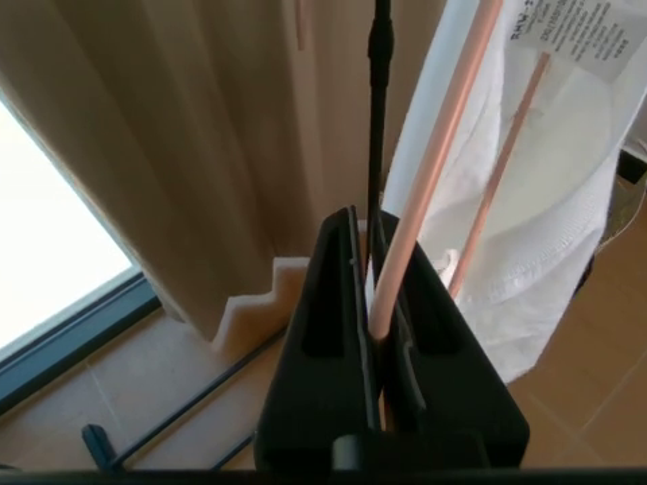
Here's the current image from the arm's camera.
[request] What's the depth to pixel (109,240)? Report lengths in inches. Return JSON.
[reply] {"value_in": 45.8}
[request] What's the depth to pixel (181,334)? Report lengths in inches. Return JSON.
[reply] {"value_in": 48.3}
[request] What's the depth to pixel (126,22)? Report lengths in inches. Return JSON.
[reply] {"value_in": 22.8}
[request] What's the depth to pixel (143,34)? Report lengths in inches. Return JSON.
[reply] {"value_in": 23.4}
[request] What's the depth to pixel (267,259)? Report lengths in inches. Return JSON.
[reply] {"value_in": 46.5}
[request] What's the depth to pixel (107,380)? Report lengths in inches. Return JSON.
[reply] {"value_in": 45.7}
